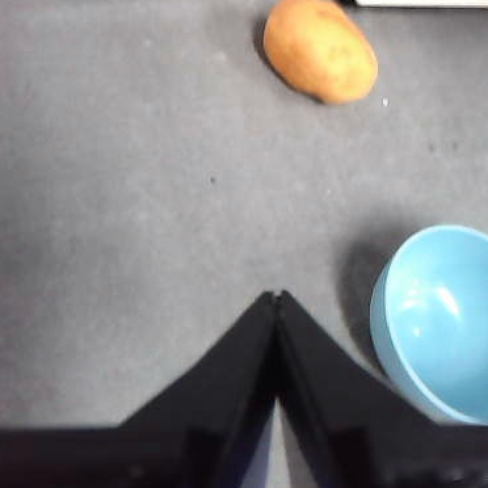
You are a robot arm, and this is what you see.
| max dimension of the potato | 9 cm. |
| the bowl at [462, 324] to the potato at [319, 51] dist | 21 cm. |
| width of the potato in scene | 6 cm. |
